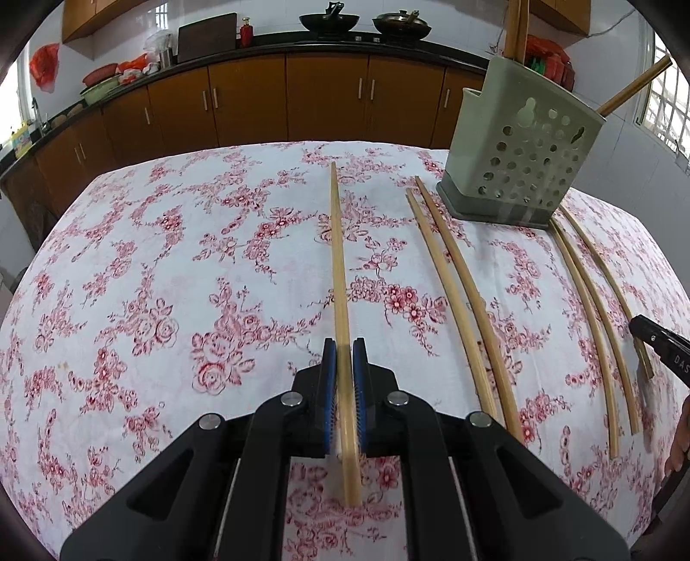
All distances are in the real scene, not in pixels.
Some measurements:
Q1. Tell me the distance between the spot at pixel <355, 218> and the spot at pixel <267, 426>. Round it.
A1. About 7in

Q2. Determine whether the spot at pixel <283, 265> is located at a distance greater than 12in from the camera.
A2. No

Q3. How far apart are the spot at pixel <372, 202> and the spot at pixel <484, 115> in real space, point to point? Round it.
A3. About 5in

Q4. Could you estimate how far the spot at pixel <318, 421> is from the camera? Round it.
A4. About 3in

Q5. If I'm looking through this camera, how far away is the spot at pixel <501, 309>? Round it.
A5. About 6in

